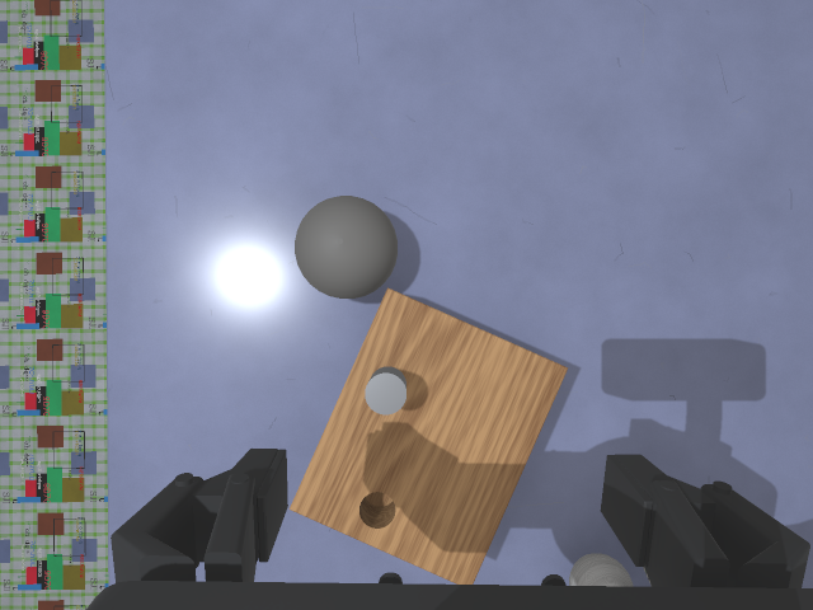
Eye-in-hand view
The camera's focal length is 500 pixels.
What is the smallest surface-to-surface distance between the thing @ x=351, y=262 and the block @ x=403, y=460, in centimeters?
0.5 cm

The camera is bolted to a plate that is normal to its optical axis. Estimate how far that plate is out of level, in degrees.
1°

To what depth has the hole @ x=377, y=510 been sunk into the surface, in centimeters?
2.8 cm

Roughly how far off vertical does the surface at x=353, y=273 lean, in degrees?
52°

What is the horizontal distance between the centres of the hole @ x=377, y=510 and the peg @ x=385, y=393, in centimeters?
6.3 cm

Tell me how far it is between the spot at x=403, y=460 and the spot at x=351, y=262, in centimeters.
10.3 cm

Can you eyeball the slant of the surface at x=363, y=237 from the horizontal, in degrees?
25°

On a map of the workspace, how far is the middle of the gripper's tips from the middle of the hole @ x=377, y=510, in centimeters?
5.4 cm

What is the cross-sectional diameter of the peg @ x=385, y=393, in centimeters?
1.9 cm

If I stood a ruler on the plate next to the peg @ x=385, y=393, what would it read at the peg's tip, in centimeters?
2.7 cm

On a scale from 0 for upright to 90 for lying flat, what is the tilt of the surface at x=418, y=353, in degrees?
90°

